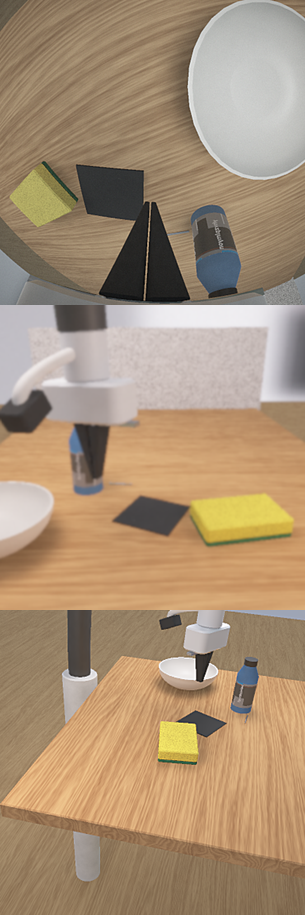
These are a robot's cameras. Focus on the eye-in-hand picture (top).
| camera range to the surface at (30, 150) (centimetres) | 19.6 |
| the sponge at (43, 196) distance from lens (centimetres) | 19.4 |
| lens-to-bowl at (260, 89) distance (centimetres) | 14.0 |
